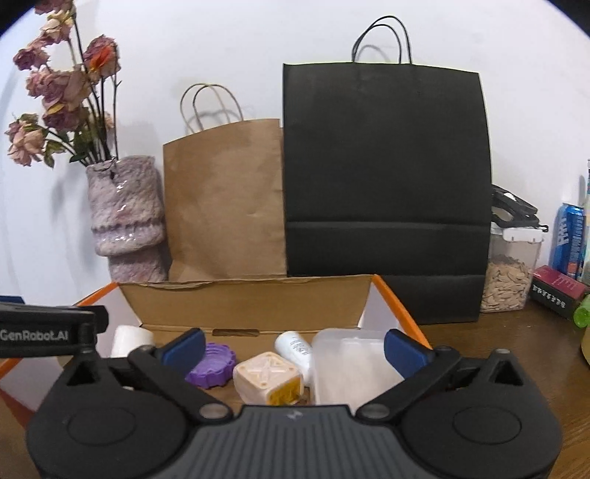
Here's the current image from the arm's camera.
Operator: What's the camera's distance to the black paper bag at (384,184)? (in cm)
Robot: Around 28.8 centimetres.
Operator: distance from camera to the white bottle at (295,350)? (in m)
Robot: Roughly 0.234 metres.
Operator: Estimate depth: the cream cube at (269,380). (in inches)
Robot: Roughly 7.7 inches.
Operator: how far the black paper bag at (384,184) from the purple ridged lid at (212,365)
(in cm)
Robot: I get 25.8 centimetres.
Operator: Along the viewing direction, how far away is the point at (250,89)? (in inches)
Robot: Looks like 14.6 inches.
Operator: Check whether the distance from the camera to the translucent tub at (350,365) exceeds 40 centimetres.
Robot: no
